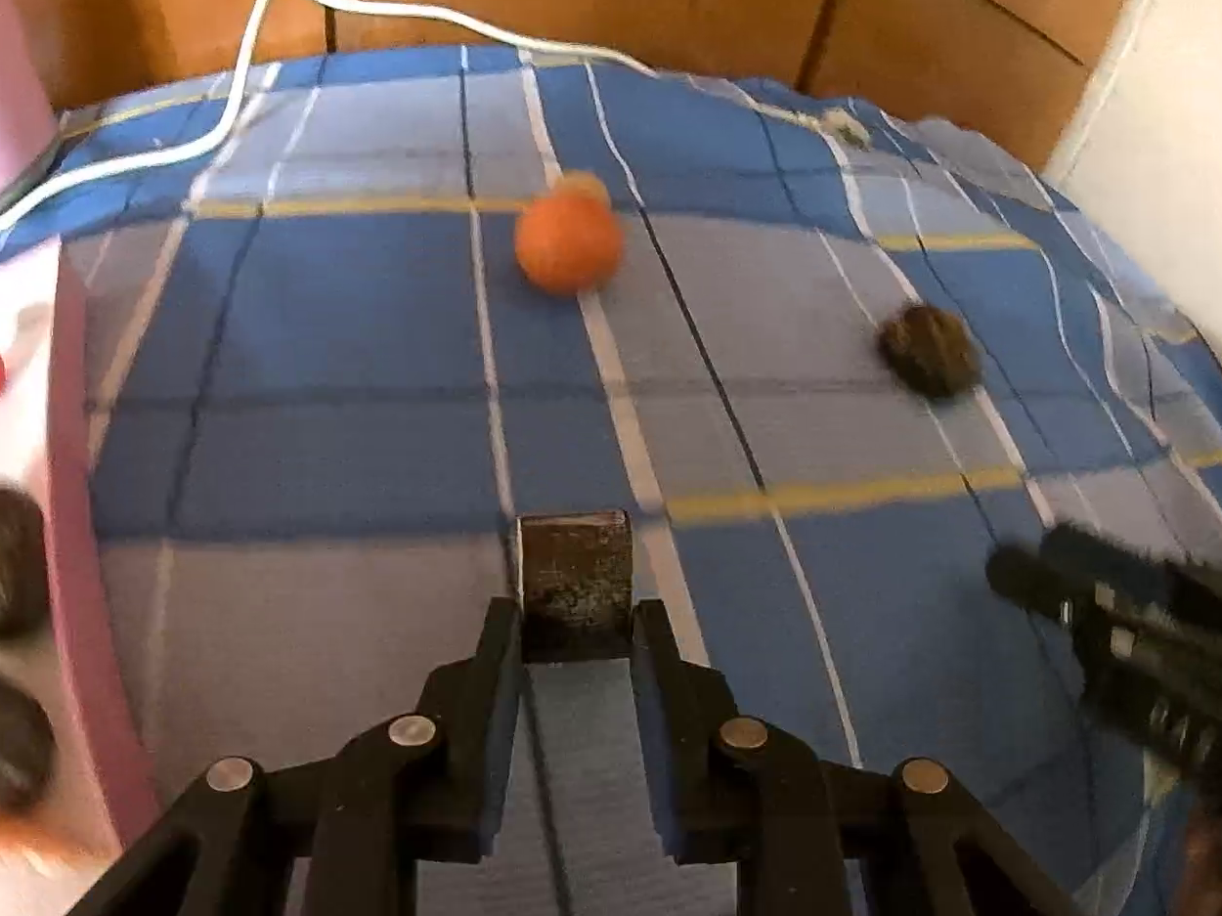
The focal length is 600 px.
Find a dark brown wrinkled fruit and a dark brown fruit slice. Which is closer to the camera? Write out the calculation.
Dark brown wrinkled fruit: at (928, 349), depth ~ 20.8 cm
Dark brown fruit slice: at (576, 584), depth ~ 11.2 cm
Depths: 11.2 < 20.8
Closer to the camera: dark brown fruit slice
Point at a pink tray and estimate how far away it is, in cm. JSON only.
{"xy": [65, 403], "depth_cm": 13.2}
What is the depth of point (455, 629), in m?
0.138
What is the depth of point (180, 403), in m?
0.161
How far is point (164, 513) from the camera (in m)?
0.139
